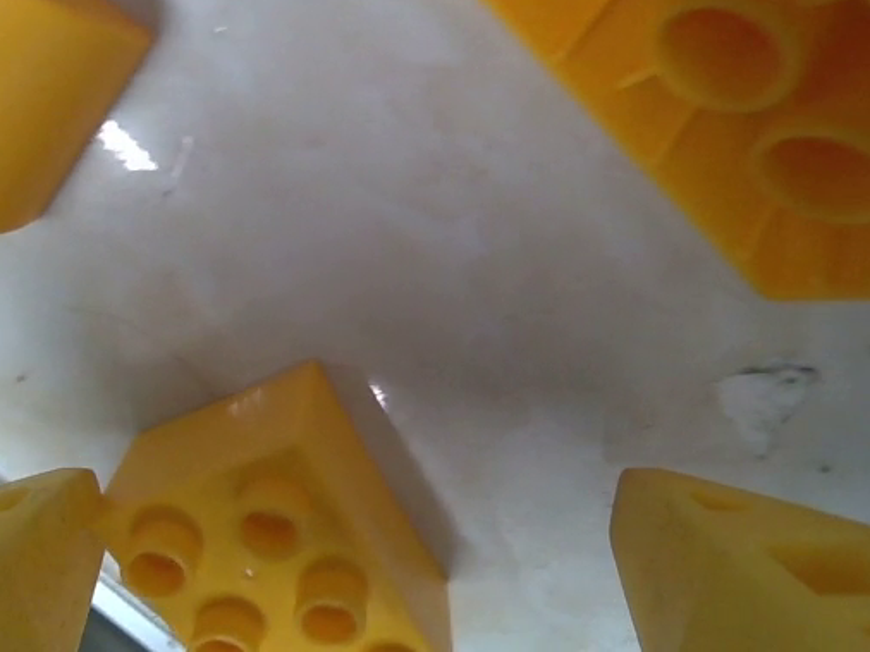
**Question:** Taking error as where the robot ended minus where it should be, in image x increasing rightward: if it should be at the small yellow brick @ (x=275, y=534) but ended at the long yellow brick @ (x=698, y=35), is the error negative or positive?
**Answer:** Positive

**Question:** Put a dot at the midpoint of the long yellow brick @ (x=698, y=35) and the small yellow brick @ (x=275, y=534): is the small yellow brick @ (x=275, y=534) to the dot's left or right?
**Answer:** Left

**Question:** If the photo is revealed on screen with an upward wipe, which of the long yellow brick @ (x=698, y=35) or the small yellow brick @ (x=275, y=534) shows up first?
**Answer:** The small yellow brick

